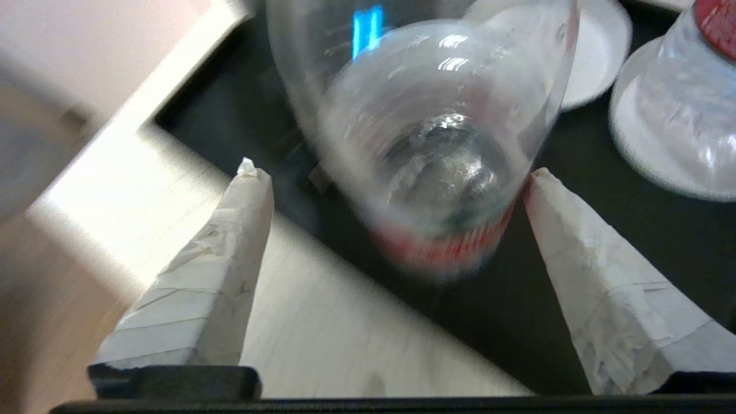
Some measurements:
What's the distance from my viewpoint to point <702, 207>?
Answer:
approx. 194 millimetres
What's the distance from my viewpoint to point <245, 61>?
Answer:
approx. 276 millimetres
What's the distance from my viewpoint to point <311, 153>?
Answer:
approx. 246 millimetres
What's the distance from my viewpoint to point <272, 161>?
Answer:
approx. 249 millimetres
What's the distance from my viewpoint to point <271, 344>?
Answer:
approx. 208 millimetres
